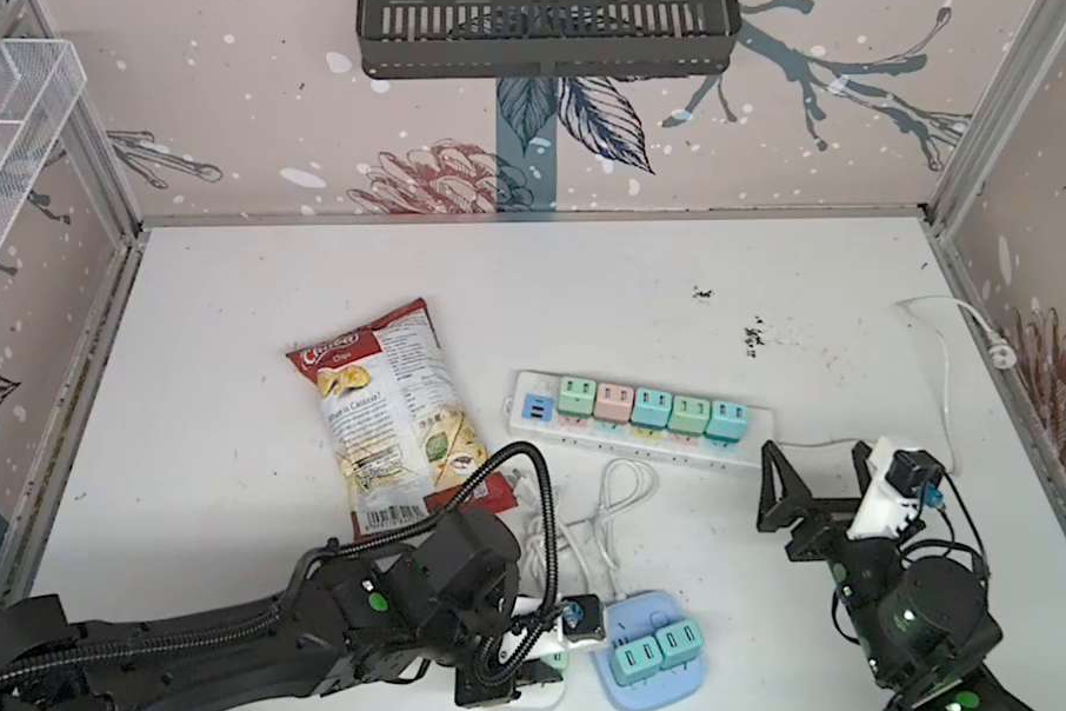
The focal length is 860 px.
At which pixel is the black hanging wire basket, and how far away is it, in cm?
(424, 14), 95.6 cm
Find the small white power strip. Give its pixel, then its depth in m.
(600, 291), 1.127 m
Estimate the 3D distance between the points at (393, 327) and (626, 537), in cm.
36.4
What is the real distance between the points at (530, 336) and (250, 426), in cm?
36.1
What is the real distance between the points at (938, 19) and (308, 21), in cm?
76.3
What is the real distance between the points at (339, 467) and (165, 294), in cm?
39.7
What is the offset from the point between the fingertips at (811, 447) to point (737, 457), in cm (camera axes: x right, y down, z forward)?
-2.7, 3.8, 14.9
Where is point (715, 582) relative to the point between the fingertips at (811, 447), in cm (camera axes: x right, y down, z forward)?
-6.6, 15.7, 9.0
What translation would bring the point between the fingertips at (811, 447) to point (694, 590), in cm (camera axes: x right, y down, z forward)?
-9.0, 16.3, 8.3
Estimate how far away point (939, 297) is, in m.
1.147
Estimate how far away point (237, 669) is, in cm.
51.0
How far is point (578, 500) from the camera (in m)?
0.955
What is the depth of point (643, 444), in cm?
96.9
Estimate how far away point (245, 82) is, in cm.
111.1
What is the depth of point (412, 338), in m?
1.026
